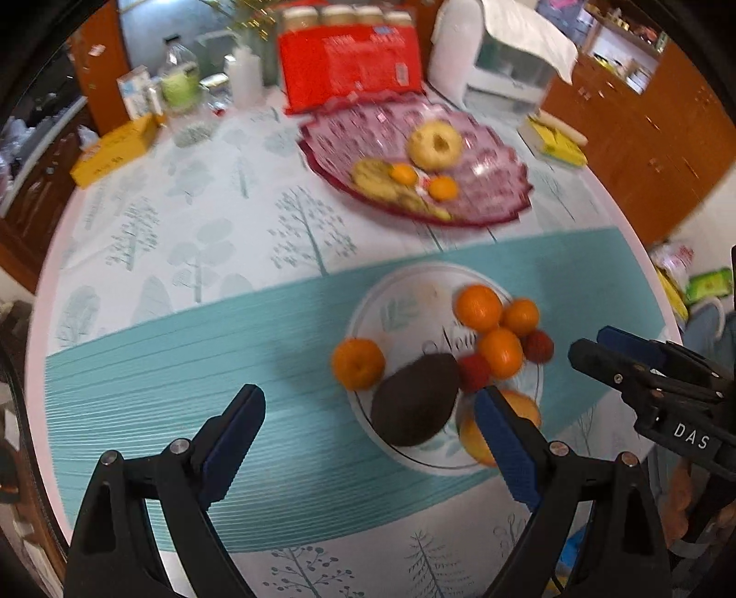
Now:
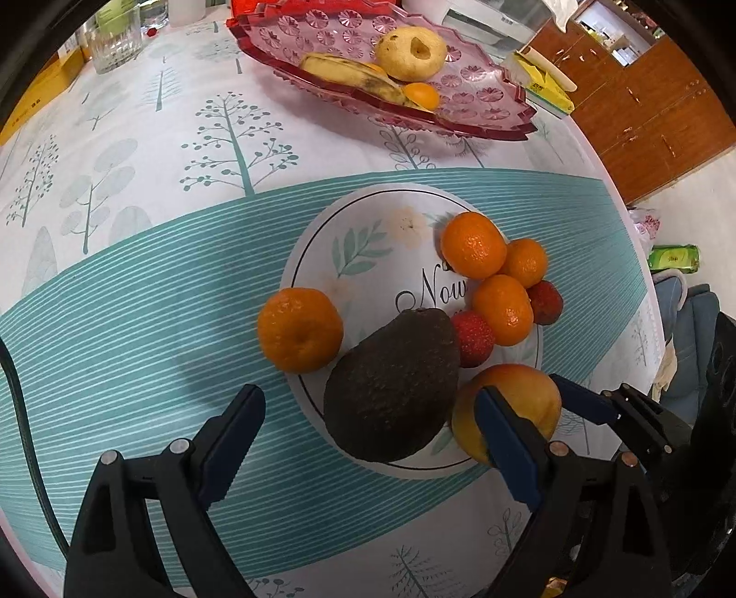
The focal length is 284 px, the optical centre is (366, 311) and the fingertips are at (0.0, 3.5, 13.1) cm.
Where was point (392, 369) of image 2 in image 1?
[411, 385]
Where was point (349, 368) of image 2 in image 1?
[386, 384]
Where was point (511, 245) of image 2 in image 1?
[510, 305]
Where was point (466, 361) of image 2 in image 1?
[469, 387]
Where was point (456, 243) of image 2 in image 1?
[465, 307]
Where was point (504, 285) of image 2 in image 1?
[499, 335]
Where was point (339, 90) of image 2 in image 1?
[380, 205]
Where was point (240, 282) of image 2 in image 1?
[318, 331]
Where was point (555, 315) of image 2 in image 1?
[547, 355]
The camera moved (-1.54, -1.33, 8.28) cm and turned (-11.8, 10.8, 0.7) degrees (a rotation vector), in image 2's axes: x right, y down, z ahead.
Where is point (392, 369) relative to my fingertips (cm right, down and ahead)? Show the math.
Match in image 1: (411, 385)
Lens distortion: small
Corrected for the turn = (411, 385) rotated by (11.8, -10.8, -0.7) degrees = (357, 324)
Shift in y = 324 - 369 = -45 px
Pixels from centre = 324 - 311 = 13 px
Depth = (focal length * move down - pixels from centre * move ahead) / shift = (284 * (-1.33) - 13 * 8.28) / (-45) = (-377.72 - 107.64) / (-45) = -485.36 / (-45) = 10.8 cm
Right of the camera = (x - centre x) * depth / focal length = (392 - 366) * 10.8 / 284 = 1.0 cm
Down from the camera = (y - centre y) * depth / focal length = (369 - 311) * 10.8 / 284 = 2.2 cm
Offset = (right, down, depth) - fingertips = (1.0, 2.2, 10.8) - (0.0, 3.5, 13.1) = (1.0, -1.3, -2.3) cm
Between the fingers? maybe
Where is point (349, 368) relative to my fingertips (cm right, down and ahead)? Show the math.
Match in image 1: (386, 384)
Lens distortion: small
Corrected for the turn = (386, 384) rotated by (11.8, -10.8, -0.7) degrees = (333, 324)
Shift in y = 324 - 368 = -44 px
Pixels from centre = 324 - 311 = 13 px
Depth = (focal length * move down - pixels from centre * move ahead) / shift = (284 * (-1.33) - 13 * 8.28) / (-44) = (-377.72 - 107.64) / (-44) = -485.36 / (-44) = 11.0 cm
Right of the camera = (x - centre x) * depth / focal length = (349 - 366) * 11.0 / 284 = -0.7 cm
Down from the camera = (y - centre y) * depth / focal length = (368 - 311) * 11.0 / 284 = 2.2 cm
Offset = (right, down, depth) - fingertips = (-0.7, 2.2, 11.0) - (0.0, 3.5, 13.1) = (-0.7, -1.3, -2.1) cm
Between the fingers? maybe
